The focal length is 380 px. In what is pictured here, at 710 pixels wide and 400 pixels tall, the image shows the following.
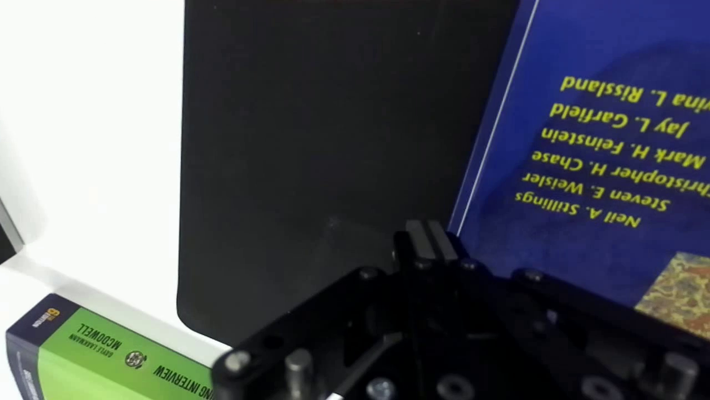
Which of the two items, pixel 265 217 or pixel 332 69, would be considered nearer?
pixel 332 69

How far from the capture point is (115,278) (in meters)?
0.305

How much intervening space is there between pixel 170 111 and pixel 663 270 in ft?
0.855

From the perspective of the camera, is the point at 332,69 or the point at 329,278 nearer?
the point at 332,69

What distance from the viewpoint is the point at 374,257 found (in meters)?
0.223

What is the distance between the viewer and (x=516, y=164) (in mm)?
171

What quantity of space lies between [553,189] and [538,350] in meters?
0.114

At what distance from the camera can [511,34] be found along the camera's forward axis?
0.478ft

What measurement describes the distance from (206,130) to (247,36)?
0.058 m

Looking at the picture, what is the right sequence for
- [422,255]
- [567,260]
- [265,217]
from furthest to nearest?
[265,217], [567,260], [422,255]

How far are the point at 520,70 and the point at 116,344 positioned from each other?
0.369 metres

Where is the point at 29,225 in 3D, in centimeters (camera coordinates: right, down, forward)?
(-24.8, 2.0, 29.4)

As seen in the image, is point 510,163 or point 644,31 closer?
point 644,31

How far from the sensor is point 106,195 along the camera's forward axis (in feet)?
0.835

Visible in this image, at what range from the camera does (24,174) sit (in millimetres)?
263

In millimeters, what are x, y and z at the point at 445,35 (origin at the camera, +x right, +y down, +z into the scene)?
(38, -66, 152)

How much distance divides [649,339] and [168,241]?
0.863ft

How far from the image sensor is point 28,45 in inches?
8.03

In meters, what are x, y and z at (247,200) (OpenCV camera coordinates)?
(-0.061, 0.001, 0.225)

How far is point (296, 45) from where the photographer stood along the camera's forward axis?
169 mm

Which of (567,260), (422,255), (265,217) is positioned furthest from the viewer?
(265,217)

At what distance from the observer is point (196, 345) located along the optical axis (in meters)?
0.331

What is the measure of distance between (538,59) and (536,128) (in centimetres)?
2.8
